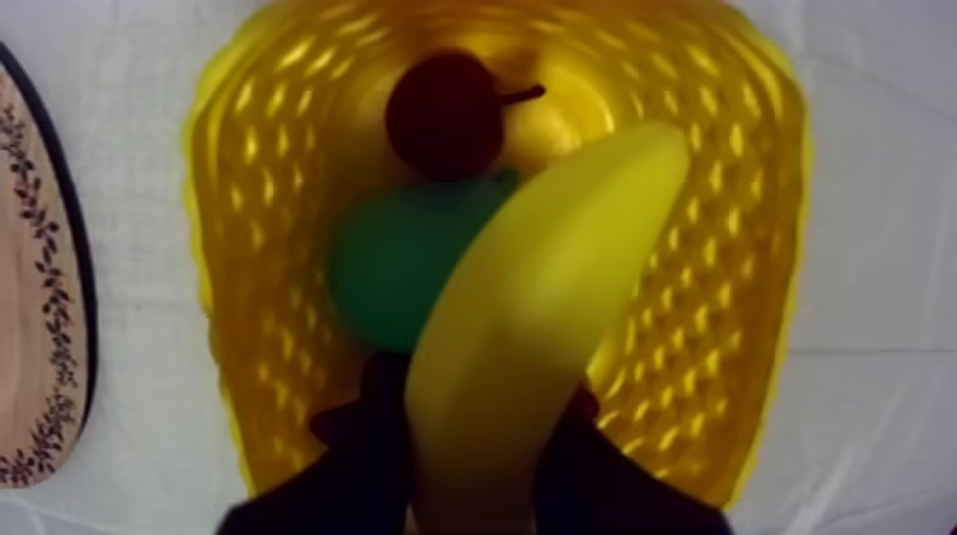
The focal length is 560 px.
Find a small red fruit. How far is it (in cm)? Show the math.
Location: (446, 113)
Edges: (412, 169), (485, 67)
Apparent size = √((485 - 412)² + (169 - 67)²) = 125 px
Physical size ≈ 4.5 cm
Depth = focal length × physical size / apparent size = 560 × 4.5 / 125 = 20.2 cm
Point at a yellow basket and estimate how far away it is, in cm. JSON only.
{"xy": [214, 285], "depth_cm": 13.0}
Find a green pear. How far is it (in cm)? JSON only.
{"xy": [386, 271], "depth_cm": 18.1}
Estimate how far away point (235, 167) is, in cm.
13.7
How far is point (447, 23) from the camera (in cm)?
19.0
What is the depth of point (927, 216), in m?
0.281
